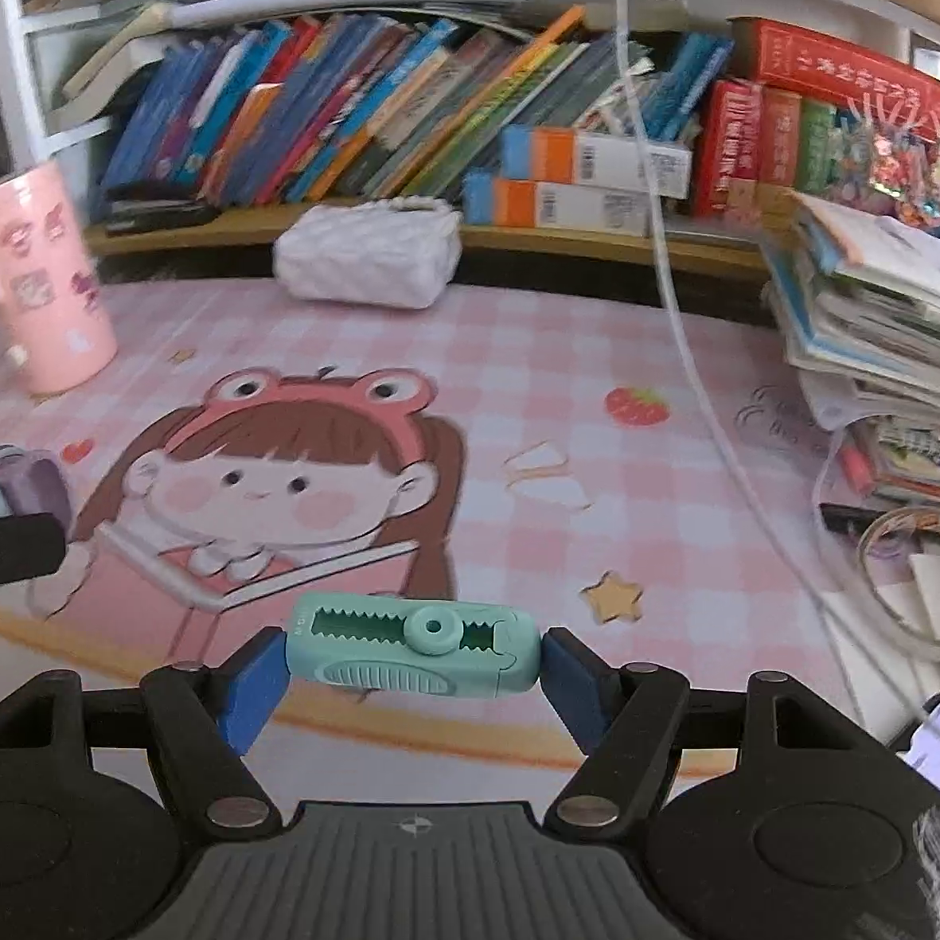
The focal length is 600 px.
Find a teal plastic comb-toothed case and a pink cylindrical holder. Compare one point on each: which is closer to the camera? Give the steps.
Teal plastic comb-toothed case: pixel (462, 649), depth ~ 13.6 cm
Pink cylindrical holder: pixel (24, 229), depth ~ 29.5 cm
Depths: 13.6 < 29.5
Closer: teal plastic comb-toothed case
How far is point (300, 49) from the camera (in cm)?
41.2
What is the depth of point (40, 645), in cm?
22.3
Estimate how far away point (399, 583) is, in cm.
24.3
